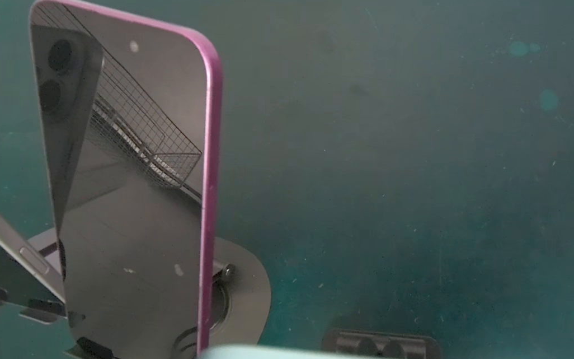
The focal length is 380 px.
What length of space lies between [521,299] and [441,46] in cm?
17.8

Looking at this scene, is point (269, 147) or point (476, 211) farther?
point (269, 147)

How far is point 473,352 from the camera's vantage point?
201 mm

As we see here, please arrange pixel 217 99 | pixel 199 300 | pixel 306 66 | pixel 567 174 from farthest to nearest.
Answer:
pixel 306 66 → pixel 567 174 → pixel 199 300 → pixel 217 99

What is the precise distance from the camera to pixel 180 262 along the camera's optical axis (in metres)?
0.150

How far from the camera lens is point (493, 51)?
0.264 metres

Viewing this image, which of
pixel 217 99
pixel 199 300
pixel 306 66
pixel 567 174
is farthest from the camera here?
pixel 306 66

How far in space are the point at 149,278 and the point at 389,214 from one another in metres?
0.149

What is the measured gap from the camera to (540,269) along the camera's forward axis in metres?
0.206

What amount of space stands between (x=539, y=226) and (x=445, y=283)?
68 mm

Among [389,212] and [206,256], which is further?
[389,212]

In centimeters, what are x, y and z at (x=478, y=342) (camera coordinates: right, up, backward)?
(11.2, -9.0, -20.2)

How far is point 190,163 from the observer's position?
13.4 centimetres

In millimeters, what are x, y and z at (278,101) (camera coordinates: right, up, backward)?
(-4, 54, -293)

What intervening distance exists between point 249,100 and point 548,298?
240 millimetres

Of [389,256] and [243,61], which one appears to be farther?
[243,61]

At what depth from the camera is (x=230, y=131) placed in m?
0.293

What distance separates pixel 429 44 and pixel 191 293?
237 mm

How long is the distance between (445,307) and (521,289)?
46 millimetres

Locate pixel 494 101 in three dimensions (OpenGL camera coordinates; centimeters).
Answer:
(14.7, 5.2, -25.1)

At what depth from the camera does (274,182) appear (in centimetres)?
27.0

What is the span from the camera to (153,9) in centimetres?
35.6

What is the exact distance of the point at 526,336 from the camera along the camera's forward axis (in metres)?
0.196
